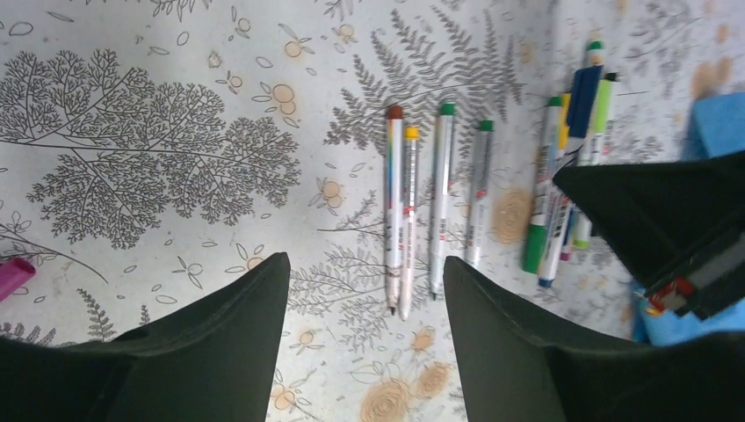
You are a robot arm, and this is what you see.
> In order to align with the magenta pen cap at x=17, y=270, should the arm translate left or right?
Left
